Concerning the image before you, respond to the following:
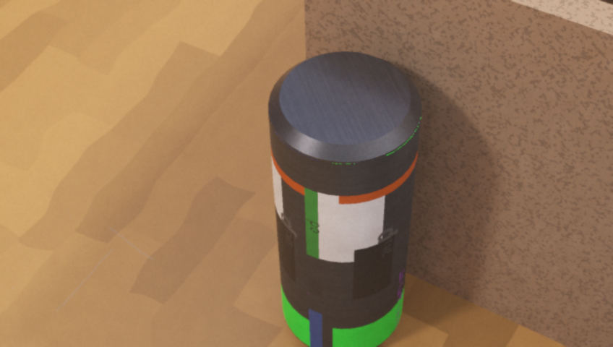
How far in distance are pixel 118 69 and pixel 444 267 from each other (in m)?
0.222

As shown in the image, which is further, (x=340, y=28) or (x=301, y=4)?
(x=301, y=4)

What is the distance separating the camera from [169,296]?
439 mm

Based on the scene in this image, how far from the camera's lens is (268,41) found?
1.801ft

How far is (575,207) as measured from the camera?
1.166ft

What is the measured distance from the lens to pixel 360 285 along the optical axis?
14.67 inches

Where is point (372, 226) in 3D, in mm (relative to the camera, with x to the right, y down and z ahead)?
(24, 19, 346)

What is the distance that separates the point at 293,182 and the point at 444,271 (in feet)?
0.394

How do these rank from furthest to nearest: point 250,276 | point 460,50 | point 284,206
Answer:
1. point 250,276
2. point 284,206
3. point 460,50

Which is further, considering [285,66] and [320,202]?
[285,66]

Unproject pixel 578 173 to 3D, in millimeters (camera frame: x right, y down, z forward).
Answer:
(96, 0, 342)

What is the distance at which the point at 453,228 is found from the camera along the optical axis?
40.3 centimetres

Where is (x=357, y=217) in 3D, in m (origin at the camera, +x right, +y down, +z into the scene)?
(0.018, 0.015, 0.339)

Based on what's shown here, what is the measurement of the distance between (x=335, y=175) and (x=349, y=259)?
0.048 meters

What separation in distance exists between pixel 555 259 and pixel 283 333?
4.81 inches

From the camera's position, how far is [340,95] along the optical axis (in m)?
0.331

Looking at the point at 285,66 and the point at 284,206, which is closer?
the point at 284,206

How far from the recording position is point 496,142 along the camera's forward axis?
35.4 centimetres

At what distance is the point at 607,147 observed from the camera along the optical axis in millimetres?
327

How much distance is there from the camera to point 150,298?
43.8 cm

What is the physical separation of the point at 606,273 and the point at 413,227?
84 mm

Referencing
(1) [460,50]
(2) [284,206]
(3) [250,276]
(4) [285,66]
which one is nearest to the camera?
(1) [460,50]

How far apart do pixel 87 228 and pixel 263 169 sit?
0.091 meters
